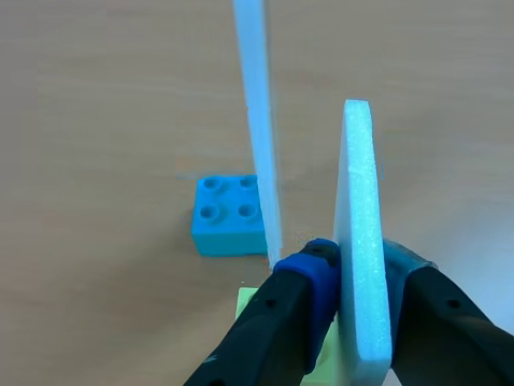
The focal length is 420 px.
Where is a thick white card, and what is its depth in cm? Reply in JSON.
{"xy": [361, 253], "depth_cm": 9.5}
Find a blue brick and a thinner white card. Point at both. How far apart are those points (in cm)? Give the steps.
Blue brick: pixel (228, 215), depth ≈ 17.6 cm
Thinner white card: pixel (254, 93), depth ≈ 9.7 cm
Gap in the image plane ≈ 3.3 cm
Depth gap = 17.6 - 9.7 = 7.9 cm
Straight-line distance = √(gap in the image plane² + depth gap²) = √(3.3² + 7.9²) = 8.6 cm
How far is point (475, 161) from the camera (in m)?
0.226
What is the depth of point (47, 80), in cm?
25.3
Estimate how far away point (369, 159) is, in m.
0.109
